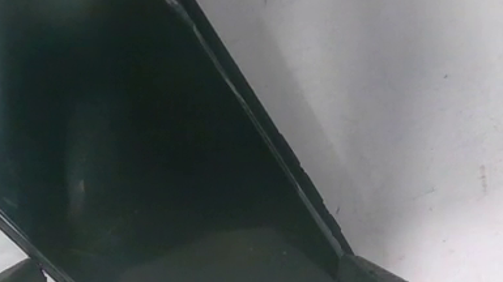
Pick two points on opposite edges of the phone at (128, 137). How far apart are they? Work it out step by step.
True span: about 7.5 cm
Endpoints: (11, 238), (228, 53)
Apparent span = sqrt((228 - 11)^2 + (238 - 53)^2) = 285 px
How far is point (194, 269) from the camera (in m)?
0.148
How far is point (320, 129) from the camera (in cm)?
14.1
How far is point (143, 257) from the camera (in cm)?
14.4
